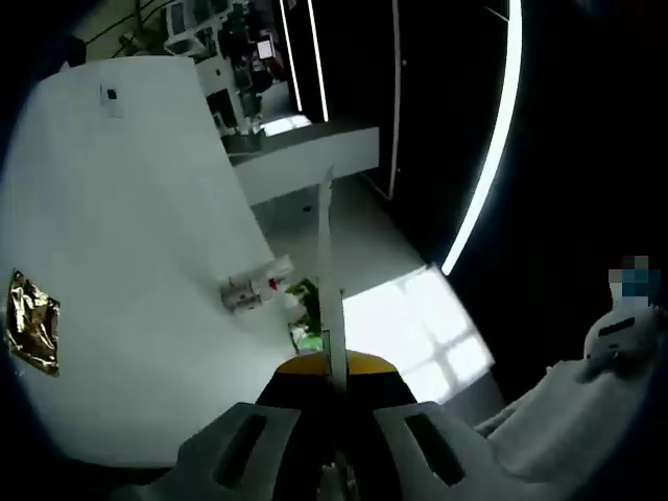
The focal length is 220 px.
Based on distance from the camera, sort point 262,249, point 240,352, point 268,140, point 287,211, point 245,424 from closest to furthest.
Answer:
point 245,424
point 240,352
point 262,249
point 268,140
point 287,211

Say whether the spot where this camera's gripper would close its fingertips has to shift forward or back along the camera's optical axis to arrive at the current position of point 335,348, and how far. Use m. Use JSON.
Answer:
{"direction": "back", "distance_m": 0.040}

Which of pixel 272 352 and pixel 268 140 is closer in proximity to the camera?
pixel 272 352

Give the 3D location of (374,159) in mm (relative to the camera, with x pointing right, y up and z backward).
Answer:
(583, 1458, -3299)

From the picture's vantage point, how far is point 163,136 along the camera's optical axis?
1.045ft

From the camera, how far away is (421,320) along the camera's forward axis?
261.7 centimetres

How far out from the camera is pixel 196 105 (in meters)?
0.56

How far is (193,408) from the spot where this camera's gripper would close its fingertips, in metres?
0.26

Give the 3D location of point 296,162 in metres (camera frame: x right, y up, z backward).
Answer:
(-0.567, 1.227, -2.879)

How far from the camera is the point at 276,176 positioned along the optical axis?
2.92m

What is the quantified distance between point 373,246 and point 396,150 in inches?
58.47

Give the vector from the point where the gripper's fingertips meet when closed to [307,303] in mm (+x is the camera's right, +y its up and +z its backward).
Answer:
(-173, -254, -1126)

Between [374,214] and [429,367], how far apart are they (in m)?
2.53

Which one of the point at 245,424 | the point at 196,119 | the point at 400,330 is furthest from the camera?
the point at 400,330

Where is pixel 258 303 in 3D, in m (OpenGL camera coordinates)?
(-0.188, -0.125, -0.493)

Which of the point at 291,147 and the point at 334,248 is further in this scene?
the point at 334,248

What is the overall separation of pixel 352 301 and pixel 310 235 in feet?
3.97

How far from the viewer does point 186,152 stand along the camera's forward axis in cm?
44.4

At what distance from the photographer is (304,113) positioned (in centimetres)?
543.3

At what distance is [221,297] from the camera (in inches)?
17.87

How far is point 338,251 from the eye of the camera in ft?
10.64

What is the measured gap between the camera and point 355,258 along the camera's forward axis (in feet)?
10.42

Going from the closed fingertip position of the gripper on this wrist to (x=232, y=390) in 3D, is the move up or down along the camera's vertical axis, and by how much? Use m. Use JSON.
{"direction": "down", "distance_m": 0.209}

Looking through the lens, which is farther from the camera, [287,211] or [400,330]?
[287,211]

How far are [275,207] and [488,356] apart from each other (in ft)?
13.48

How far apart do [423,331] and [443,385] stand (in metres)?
0.77

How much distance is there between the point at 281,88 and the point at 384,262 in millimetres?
5470
